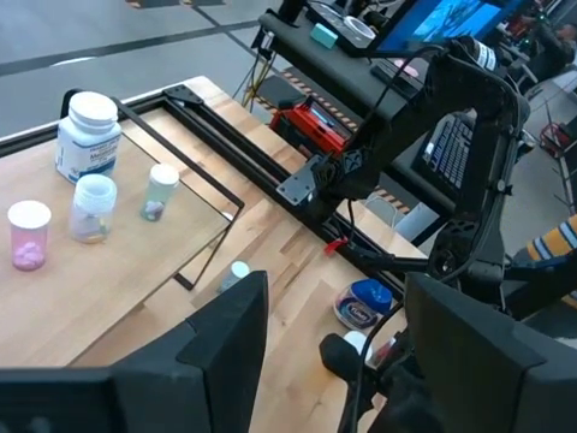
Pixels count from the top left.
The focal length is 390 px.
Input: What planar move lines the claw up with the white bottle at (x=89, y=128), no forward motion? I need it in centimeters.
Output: Left by 20.3 centimetres / up by 1.4 centimetres.
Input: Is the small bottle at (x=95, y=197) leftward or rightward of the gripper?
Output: Left.
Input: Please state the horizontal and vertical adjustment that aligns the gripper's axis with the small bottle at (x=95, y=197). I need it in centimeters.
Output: Left by 18.2 centimetres / down by 3.7 centimetres.
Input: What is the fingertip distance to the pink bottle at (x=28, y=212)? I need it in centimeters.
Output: About 27.5 centimetres.
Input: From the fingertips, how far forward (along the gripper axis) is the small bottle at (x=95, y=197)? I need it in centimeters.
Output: About 21.0 centimetres.
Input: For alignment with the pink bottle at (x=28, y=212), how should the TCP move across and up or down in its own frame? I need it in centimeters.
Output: Left by 21.3 centimetres / down by 3.6 centimetres.
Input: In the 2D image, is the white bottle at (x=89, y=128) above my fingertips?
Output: Yes.
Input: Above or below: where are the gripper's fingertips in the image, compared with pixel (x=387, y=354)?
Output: Above.
